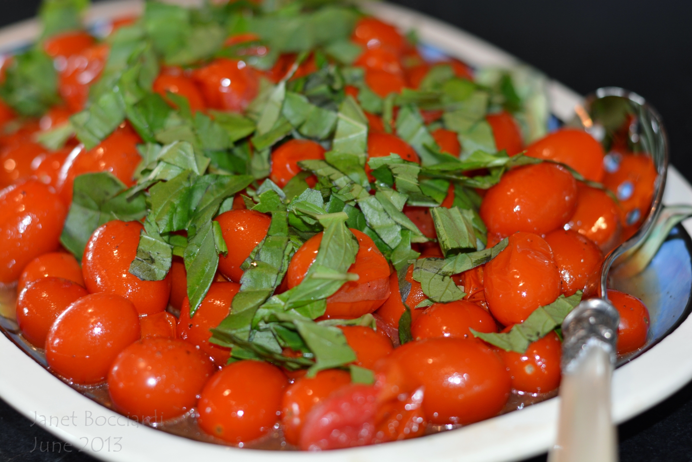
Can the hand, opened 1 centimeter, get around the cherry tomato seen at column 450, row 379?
No
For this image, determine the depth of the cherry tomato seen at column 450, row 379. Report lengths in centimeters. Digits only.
22.3
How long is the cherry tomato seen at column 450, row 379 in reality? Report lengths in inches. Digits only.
1.2
